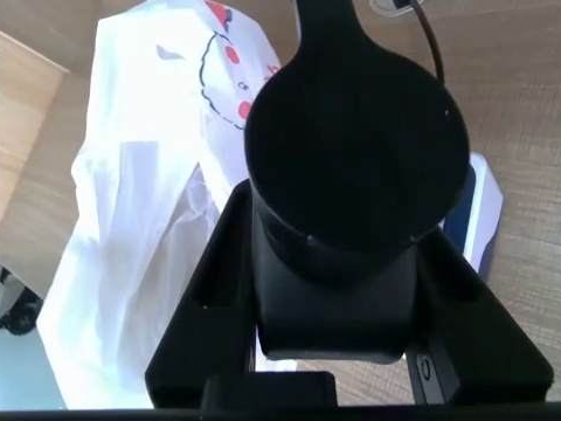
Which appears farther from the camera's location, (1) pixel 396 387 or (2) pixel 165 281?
(2) pixel 165 281

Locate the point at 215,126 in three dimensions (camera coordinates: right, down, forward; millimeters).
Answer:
(-34, -44, 201)

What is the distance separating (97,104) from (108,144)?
4.0 cm

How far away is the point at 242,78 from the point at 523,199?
0.589ft

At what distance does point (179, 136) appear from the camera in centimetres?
35.2

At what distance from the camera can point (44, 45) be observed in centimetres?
60.5

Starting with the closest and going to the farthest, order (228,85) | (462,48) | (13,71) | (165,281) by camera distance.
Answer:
(228,85) → (462,48) → (165,281) → (13,71)

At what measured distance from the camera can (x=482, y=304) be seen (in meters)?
0.083

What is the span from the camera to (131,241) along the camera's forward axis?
1.215ft

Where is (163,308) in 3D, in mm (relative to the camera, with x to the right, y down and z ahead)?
(-107, 89, 349)

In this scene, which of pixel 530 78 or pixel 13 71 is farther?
pixel 13 71

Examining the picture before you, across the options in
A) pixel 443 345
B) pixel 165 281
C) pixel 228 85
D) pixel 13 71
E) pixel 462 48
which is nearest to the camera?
pixel 443 345

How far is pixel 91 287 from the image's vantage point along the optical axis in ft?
1.181

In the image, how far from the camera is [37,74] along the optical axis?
2.029 feet

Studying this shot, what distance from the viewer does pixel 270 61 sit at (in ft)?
0.814

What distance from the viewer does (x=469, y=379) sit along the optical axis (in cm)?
6.7

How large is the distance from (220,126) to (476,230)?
13.8cm

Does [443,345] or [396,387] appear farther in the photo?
[396,387]

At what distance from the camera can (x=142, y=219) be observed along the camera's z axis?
37.0 centimetres

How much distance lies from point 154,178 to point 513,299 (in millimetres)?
306

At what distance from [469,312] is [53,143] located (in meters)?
0.673

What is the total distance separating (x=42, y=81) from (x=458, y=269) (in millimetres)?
724

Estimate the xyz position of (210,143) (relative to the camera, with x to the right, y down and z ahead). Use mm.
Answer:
(-36, -35, 197)
